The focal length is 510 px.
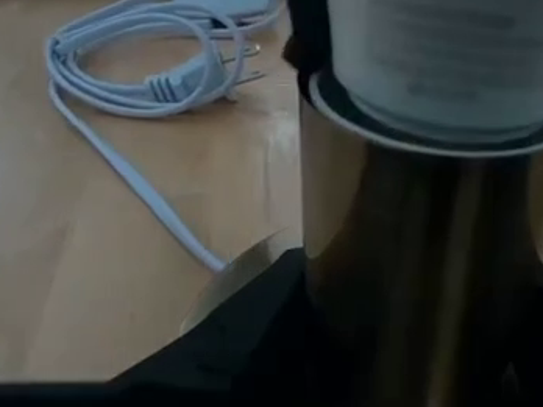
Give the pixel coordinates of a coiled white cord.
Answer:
(159,41)

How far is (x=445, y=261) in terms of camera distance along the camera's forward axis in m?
0.06

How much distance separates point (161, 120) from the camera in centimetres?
24.2

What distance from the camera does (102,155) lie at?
22.4 centimetres

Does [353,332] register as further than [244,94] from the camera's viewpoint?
No

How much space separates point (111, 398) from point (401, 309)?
0.04 meters

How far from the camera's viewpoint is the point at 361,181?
6.1 cm

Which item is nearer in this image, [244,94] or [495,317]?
[495,317]

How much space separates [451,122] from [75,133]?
0.709ft

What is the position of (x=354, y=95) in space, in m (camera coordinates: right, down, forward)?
(0.010, -0.013, 0.061)

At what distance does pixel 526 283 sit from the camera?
7.0 centimetres

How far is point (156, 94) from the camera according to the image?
0.809 feet

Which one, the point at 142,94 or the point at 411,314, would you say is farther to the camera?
the point at 142,94

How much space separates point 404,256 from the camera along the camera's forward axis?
0.06m

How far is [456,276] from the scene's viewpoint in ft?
0.21

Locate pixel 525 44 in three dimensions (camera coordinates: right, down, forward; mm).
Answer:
(26, -17, 48)
